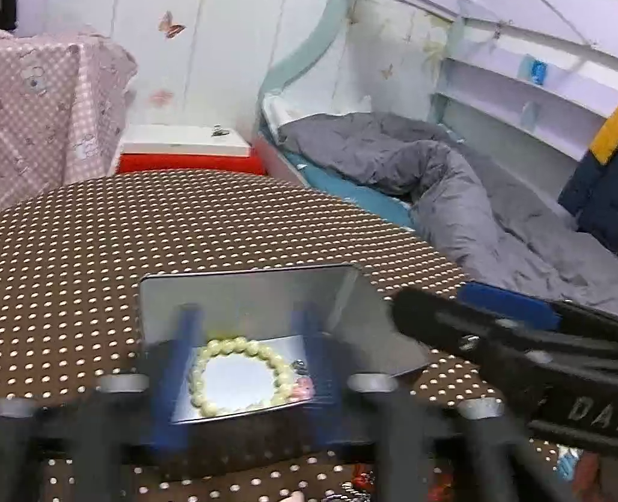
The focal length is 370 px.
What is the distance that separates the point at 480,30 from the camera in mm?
1775

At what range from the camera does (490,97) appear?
5.836ft

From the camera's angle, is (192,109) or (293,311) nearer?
(293,311)

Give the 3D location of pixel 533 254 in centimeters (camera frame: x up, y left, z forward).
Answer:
(-2.5, -69.7, 99.5)

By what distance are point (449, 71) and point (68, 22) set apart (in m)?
2.124

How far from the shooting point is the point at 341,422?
77 mm

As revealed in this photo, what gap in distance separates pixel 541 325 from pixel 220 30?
1753 mm

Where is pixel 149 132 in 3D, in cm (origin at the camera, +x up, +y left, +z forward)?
(52.7, 70.1, 148.5)

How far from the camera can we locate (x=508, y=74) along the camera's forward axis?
1.589 metres

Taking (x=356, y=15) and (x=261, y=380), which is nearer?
(x=261, y=380)

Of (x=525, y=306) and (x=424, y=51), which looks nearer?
(x=525, y=306)

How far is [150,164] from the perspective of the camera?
55.18 inches

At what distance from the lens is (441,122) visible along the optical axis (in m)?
2.229

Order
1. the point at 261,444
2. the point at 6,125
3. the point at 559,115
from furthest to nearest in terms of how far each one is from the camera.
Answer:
the point at 559,115 → the point at 6,125 → the point at 261,444

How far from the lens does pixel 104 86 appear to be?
107.5 cm

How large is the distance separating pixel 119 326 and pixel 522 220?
1.298 meters

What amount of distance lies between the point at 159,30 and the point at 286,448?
1.718 m

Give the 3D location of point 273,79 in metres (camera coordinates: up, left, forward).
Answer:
(0.847, 0.157, 1.696)

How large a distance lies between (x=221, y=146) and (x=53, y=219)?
1264 mm

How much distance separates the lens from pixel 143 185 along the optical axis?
1.342 ft

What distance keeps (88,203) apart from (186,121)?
147.2 centimetres

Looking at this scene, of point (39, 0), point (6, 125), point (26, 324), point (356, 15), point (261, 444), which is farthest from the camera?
point (356, 15)

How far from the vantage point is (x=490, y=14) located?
5.361 ft
